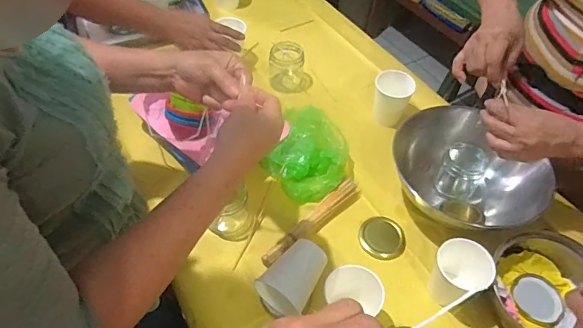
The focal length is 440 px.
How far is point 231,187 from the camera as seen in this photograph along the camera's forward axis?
429 millimetres

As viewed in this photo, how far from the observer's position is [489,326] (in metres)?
0.607

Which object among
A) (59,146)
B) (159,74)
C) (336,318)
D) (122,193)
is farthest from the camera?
(159,74)

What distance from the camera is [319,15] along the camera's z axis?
1.004 meters

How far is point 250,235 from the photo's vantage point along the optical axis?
0.668m

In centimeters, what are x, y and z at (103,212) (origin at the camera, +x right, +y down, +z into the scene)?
(-19.3, 4.9, 44.8)

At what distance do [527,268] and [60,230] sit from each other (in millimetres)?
602

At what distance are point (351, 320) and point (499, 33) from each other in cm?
46.1

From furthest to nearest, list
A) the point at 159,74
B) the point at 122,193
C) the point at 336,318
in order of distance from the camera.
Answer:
the point at 159,74, the point at 122,193, the point at 336,318

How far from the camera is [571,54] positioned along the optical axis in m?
0.615

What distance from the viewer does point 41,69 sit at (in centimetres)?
35.7

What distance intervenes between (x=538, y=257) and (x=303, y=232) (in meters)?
0.340

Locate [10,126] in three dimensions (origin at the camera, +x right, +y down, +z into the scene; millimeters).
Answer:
(-193, -26, 299)

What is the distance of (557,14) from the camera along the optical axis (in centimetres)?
64.3

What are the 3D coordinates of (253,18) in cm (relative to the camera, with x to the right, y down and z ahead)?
(-8.6, -33.1, 99.0)

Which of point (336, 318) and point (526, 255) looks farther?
point (526, 255)

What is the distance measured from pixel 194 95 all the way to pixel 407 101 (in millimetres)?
399

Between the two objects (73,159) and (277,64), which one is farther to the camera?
(277,64)

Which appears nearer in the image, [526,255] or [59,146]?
[59,146]

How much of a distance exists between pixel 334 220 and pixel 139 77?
0.352 m

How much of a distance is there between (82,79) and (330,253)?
0.424 m

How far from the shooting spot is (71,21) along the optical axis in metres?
0.926

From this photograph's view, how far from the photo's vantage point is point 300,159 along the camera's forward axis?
0.710m
